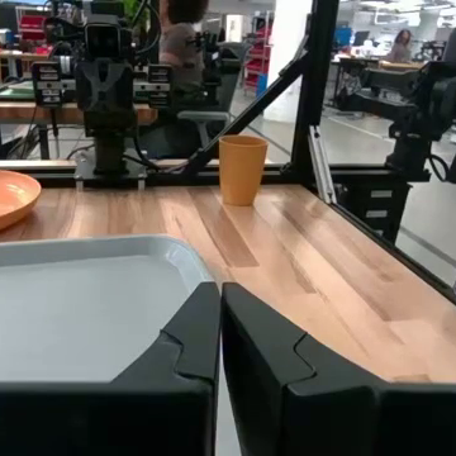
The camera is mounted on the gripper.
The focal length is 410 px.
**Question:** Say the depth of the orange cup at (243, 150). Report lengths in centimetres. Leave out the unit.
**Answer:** 63.2

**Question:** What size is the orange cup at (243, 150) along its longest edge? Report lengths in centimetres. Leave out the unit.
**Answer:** 11.6

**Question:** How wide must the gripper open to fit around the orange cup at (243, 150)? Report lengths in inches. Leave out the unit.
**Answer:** 2.7

